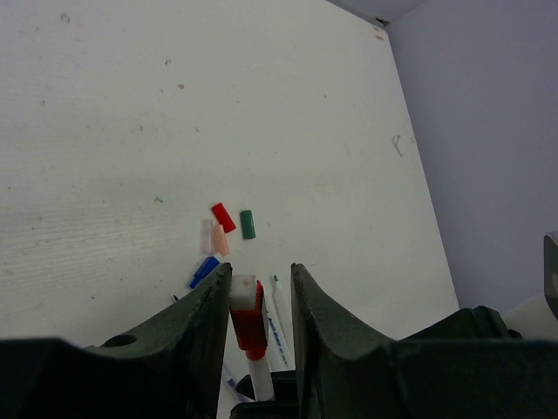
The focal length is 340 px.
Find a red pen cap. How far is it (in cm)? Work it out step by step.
Position in the image: (221, 216)
Edges: (215, 204), (231, 231)
Size in pixels = √((231 - 215)² + (231 - 204)²) = 31 px
Actual size ≈ 3.1 cm
Distance from the camera = focal length · actual size / size in pixels = 340 · 3.1 / 31 = 34.0 cm
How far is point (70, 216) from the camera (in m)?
0.26
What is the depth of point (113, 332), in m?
0.26
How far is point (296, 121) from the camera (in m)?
0.46
